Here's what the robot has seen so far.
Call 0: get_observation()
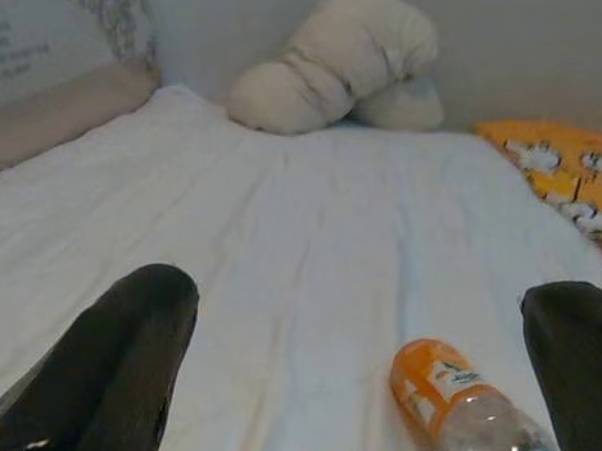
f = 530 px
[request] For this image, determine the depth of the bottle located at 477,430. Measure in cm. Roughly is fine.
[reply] 30
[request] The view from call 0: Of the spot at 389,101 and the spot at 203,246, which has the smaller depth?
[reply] spot at 203,246
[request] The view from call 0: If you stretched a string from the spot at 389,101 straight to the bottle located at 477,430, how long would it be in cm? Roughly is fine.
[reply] 89
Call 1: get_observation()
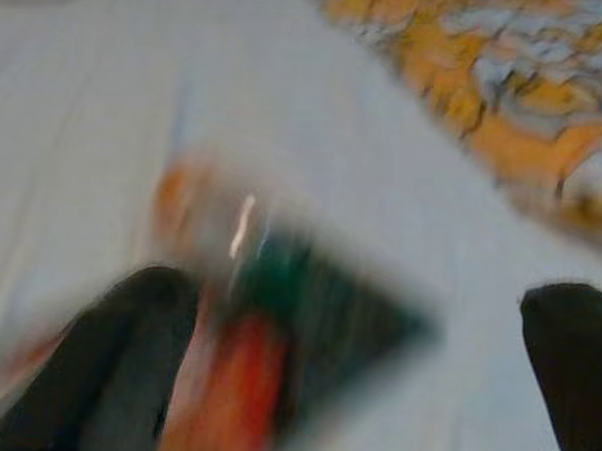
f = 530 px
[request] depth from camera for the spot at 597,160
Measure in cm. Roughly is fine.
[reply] 47
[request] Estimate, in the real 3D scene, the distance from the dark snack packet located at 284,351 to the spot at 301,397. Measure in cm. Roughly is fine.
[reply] 3
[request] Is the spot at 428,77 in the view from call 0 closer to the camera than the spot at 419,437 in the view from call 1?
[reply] no
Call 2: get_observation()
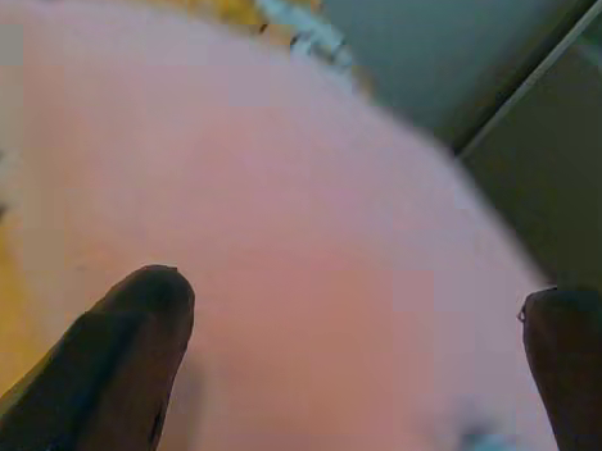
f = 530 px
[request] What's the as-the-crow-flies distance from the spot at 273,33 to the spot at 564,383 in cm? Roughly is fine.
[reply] 57
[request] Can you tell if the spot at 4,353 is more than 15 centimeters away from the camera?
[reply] yes
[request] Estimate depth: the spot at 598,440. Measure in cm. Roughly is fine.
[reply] 8
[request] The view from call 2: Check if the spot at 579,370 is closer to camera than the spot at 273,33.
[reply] yes
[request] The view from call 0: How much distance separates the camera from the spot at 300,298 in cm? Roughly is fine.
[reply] 49
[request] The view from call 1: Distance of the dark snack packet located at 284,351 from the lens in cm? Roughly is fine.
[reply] 29
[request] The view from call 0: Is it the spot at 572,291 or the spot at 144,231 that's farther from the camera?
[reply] spot at 144,231
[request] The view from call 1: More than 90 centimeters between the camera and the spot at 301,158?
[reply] no
